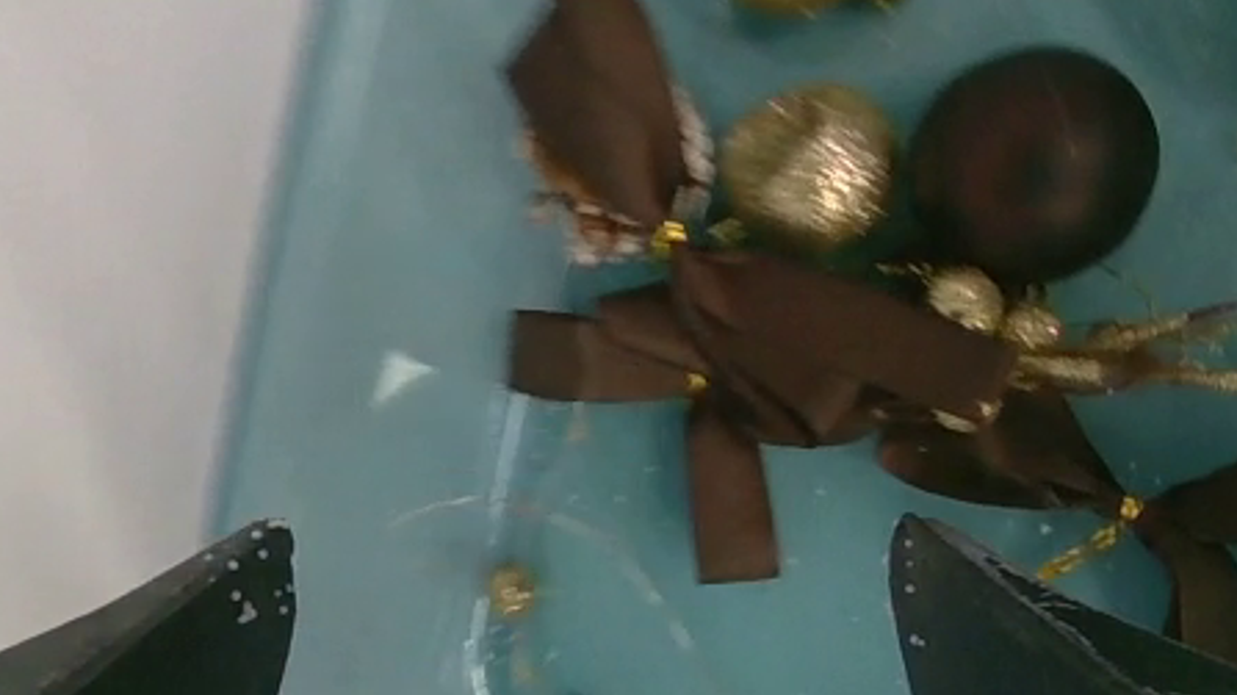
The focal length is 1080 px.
The dark bauble has a width of 4.5 centimeters.
